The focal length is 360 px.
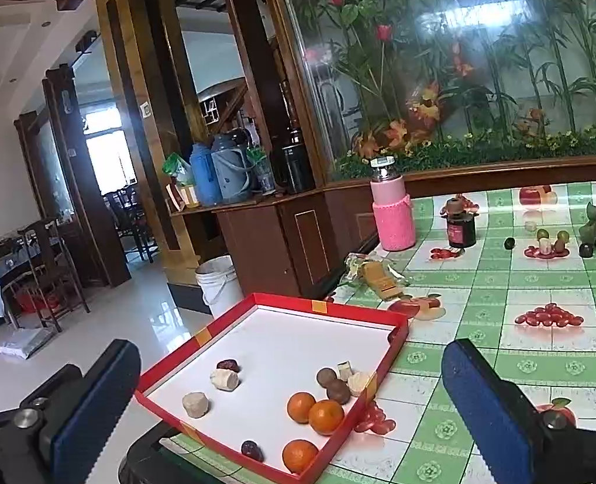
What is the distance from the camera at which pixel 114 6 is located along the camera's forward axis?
1.904 meters

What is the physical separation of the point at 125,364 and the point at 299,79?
171.0 centimetres

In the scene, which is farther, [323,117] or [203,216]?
[203,216]

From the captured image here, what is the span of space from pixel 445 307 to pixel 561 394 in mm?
227

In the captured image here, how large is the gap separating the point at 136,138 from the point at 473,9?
2.125m

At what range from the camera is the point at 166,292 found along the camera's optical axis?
298.5cm

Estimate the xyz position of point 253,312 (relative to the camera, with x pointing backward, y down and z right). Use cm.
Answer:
(-56.8, 11.3, -7.1)

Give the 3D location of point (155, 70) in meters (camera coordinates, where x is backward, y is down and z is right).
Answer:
(-2.031, -1.121, -0.922)

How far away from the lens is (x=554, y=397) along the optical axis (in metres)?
0.257

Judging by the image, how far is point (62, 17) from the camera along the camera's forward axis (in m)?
2.375

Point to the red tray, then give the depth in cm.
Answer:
(230, 323), 53.2 cm

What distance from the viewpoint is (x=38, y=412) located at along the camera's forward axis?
6.0 cm

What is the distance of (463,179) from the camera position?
1348 mm

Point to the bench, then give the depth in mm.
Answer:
(586, 364), 274 mm

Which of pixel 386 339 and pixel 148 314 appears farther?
pixel 148 314

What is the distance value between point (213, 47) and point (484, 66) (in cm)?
434.7

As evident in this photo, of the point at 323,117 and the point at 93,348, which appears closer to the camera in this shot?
the point at 323,117

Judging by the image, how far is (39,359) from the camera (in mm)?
2180

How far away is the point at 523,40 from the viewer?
1.066 meters
